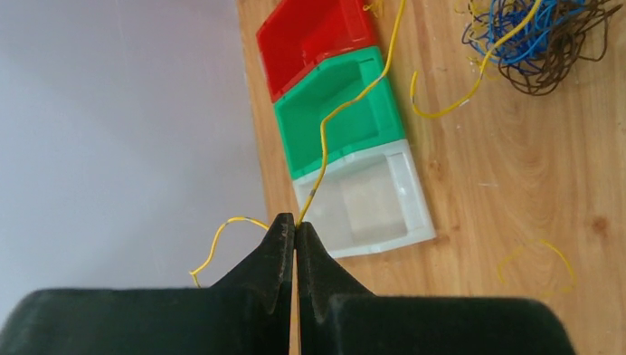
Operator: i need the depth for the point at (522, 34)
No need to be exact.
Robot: 341mm
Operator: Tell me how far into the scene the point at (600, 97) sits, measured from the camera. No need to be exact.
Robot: 333mm
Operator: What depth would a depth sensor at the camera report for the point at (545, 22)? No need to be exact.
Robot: 325mm
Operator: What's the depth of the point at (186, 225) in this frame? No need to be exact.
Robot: 723mm
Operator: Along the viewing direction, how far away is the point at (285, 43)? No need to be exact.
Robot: 622mm
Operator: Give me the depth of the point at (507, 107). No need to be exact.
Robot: 395mm
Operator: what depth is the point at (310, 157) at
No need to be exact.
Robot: 596mm
